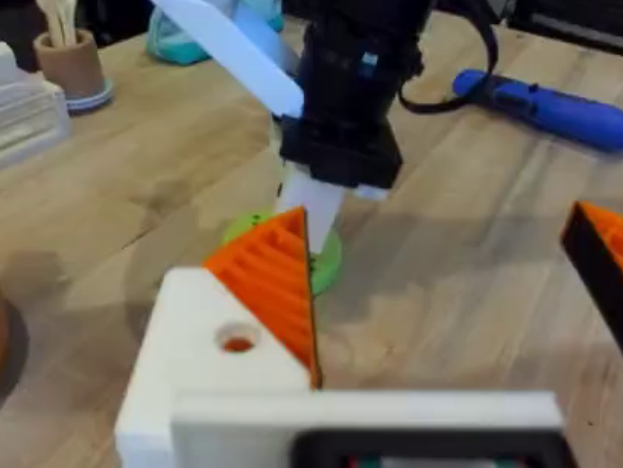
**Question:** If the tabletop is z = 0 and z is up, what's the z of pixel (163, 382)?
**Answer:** 0.217 m

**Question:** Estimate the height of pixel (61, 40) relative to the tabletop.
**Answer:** 0.065 m

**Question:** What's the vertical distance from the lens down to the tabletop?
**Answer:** 0.287 m

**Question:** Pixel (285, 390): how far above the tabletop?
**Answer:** 0.220 m

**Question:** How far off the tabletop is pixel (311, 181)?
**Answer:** 0.121 m

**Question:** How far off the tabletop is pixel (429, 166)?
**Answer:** 0.000 m

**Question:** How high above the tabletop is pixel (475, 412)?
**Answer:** 0.225 m

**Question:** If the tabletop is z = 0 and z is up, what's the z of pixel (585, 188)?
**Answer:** 0.000 m

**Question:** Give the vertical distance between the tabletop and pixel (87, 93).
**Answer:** 0.018 m

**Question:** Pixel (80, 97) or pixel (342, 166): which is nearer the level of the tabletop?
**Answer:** Pixel (80, 97)

